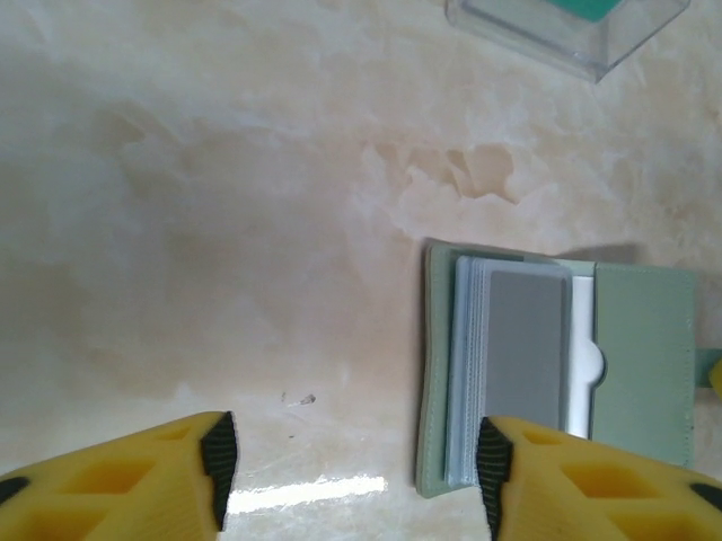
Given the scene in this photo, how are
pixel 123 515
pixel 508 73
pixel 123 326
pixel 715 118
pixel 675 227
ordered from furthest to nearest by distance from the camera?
pixel 715 118 → pixel 675 227 → pixel 508 73 → pixel 123 326 → pixel 123 515

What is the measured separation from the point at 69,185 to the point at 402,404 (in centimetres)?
14.1

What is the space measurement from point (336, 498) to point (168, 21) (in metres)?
0.178

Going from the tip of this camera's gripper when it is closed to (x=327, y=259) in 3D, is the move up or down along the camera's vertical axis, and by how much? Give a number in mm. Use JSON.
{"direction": "up", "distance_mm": 40}

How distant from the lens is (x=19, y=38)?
12.5 centimetres

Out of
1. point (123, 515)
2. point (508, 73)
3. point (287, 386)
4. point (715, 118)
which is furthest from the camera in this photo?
point (715, 118)

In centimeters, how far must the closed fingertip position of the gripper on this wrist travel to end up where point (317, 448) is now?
7.8

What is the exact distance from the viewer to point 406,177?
0.185 metres

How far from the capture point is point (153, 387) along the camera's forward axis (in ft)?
0.458

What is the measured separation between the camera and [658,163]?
0.885 ft

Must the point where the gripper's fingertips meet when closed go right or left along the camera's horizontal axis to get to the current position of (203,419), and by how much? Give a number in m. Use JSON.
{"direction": "left", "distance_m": 0.030}

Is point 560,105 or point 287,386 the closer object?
point 287,386

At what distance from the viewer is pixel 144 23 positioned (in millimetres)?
140

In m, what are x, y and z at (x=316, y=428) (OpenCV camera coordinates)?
(-0.014, 0.057, 0.165)

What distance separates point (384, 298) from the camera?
0.587 feet

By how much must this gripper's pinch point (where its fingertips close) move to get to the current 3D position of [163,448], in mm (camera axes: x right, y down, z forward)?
(-33, -5, -20)

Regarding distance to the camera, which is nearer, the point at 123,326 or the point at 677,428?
the point at 123,326

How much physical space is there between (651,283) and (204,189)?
218mm

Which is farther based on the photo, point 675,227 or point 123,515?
point 675,227

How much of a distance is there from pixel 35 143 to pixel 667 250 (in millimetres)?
323

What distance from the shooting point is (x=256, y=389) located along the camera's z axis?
0.155m

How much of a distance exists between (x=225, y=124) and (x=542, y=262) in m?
0.153

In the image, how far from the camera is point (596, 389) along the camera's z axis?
21.8 cm

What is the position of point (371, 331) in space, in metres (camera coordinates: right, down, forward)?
(0.007, 0.023, 0.176)

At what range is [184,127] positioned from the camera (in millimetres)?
145

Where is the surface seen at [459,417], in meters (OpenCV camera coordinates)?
(0.044, 0.060, 0.185)

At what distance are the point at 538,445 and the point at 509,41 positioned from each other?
0.662 feet
